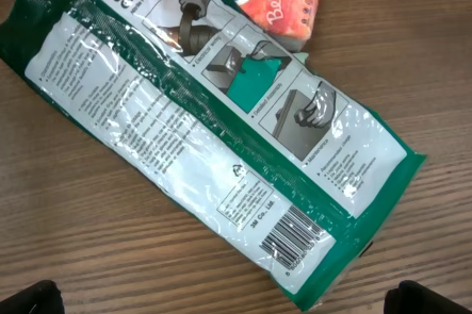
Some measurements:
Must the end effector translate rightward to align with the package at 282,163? yes
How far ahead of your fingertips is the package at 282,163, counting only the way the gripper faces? Looks like 13.5 centimeters.
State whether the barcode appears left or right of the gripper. Right for the barcode.
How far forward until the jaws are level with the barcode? 12.0 centimeters ahead.
